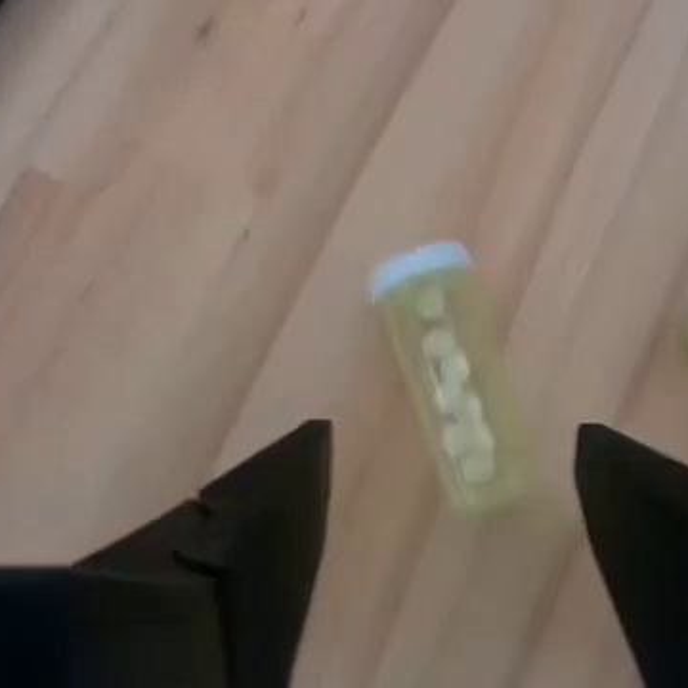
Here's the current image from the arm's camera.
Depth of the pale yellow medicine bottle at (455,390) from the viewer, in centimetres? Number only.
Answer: 15.9
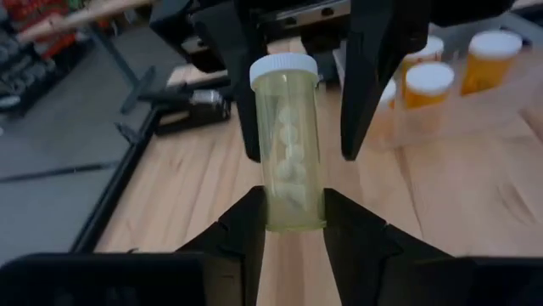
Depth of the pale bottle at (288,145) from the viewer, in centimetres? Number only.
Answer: 10.0
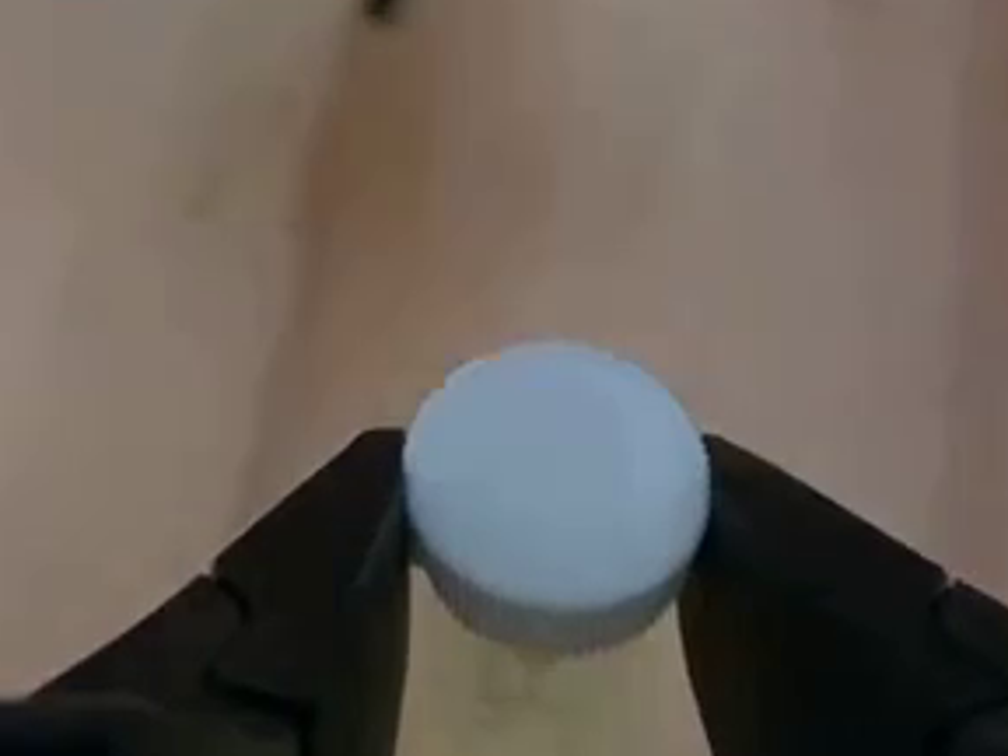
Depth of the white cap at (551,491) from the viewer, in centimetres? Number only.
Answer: 9.5
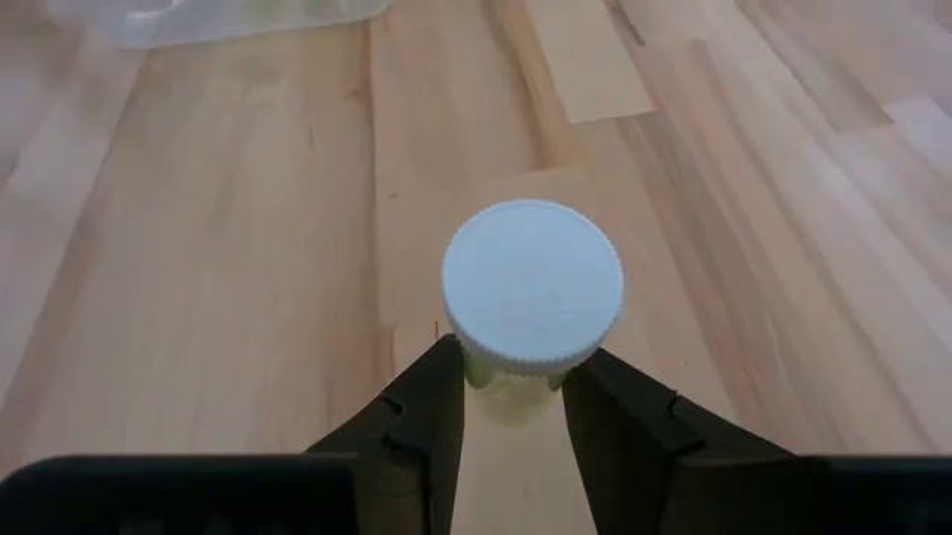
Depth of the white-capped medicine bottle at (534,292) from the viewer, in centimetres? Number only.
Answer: 6.8
